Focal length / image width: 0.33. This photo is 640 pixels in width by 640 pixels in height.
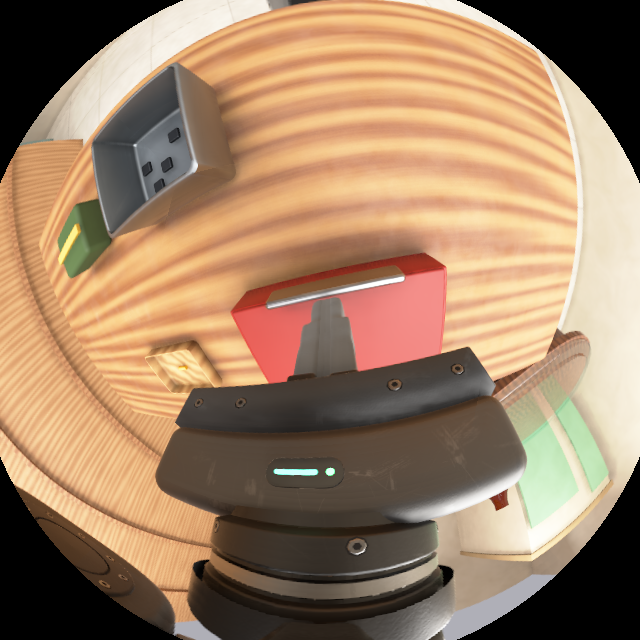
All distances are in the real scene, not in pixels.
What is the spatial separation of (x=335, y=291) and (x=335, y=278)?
0.82 inches

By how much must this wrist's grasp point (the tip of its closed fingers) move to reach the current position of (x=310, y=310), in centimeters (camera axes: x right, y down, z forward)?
(-1.5, -0.2, 4.0)

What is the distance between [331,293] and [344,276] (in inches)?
0.97

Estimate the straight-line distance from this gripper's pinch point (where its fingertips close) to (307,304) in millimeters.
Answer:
42

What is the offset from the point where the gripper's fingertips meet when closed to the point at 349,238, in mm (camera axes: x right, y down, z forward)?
(25, -80, 58)

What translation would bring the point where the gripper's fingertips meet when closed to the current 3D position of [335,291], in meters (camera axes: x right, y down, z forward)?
(0.005, -0.016, 0.011)

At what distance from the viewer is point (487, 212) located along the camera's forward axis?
6.89 inches

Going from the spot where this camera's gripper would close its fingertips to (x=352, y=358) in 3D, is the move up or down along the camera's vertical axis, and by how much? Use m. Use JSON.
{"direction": "down", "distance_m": 0.023}

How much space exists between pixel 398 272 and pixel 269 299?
0.362 feet

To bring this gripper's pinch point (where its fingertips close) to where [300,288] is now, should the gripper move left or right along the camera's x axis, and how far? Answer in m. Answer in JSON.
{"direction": "left", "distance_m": 0.024}

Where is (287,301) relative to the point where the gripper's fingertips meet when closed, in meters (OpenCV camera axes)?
(-0.033, -0.008, 0.017)

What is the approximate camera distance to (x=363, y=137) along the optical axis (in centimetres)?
15.1

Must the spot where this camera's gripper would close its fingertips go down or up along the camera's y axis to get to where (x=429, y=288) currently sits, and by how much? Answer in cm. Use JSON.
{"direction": "up", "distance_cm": 2.2}

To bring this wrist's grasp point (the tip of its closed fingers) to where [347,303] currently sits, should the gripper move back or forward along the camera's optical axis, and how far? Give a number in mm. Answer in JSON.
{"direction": "forward", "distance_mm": 35}

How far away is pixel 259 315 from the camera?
0.647 feet

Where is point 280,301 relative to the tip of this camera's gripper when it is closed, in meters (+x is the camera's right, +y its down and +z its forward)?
(-0.039, -0.009, 0.018)

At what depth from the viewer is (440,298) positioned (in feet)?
0.59

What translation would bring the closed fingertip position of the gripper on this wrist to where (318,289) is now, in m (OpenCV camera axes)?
(-0.008, -0.018, 0.015)

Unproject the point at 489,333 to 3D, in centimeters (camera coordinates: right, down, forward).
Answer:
(27.8, 2.2, 26.6)

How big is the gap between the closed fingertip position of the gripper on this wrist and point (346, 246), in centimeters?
9.8
